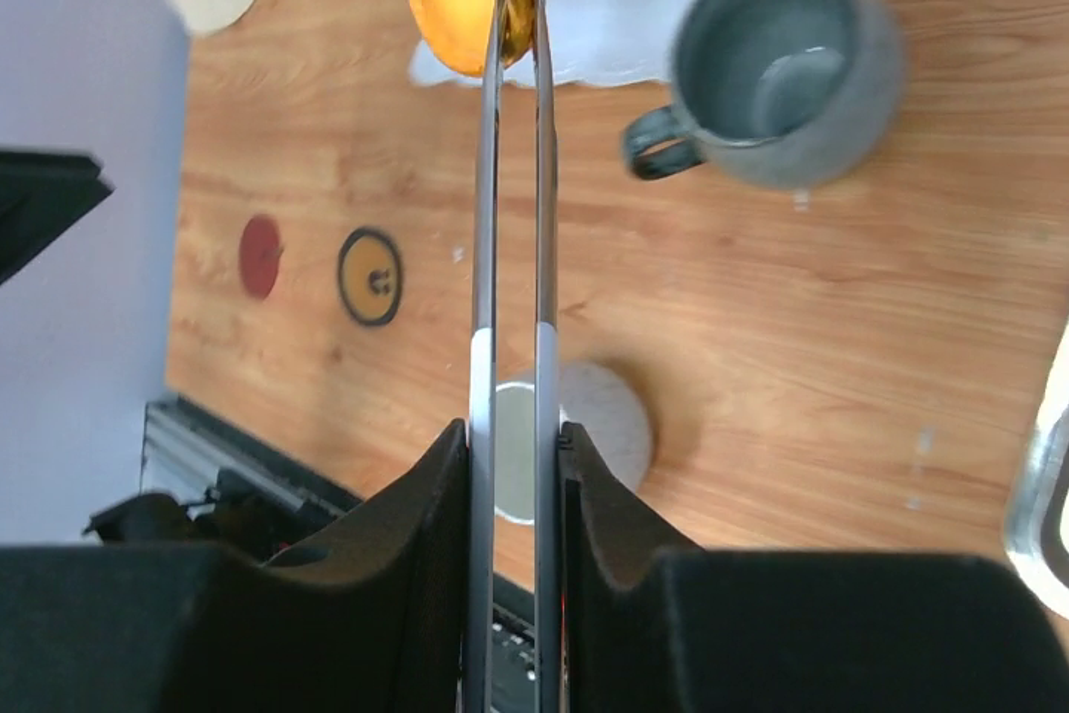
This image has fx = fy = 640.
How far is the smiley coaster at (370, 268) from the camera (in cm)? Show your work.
True size ~ 8.5 cm
Edge pixels: (370, 228), (370, 326)
Size in the image = 326 - 228 = 98 px
Distance = focal length * true size / size in the image = 640 * 8.5 / 98 = 55.5 cm
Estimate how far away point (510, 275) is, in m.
0.46
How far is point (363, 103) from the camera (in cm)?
55.4
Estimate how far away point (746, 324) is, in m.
0.36
